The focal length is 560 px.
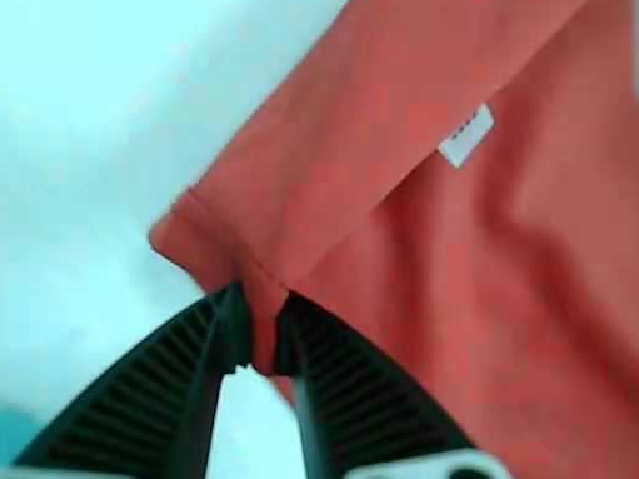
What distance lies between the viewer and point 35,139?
180mm

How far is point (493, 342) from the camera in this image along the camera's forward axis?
19.3cm

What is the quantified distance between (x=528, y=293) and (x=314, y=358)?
0.350 feet

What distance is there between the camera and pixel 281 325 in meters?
0.124

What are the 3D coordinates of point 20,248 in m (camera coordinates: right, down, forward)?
(-0.103, 0.003, 0.190)

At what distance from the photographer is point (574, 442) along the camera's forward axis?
201mm

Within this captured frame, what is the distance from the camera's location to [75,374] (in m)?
0.201

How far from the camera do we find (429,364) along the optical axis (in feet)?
0.623

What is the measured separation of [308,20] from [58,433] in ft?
0.433

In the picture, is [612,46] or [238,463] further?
[238,463]

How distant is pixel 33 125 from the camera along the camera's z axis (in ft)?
0.587

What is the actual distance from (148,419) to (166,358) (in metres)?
0.015

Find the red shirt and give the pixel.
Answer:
(414, 173)

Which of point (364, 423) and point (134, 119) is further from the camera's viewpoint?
point (134, 119)

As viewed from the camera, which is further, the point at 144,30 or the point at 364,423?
the point at 144,30

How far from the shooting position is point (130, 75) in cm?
17.4

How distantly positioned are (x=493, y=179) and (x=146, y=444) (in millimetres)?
131

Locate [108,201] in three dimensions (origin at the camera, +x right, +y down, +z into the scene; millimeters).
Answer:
(-70, -12, 185)
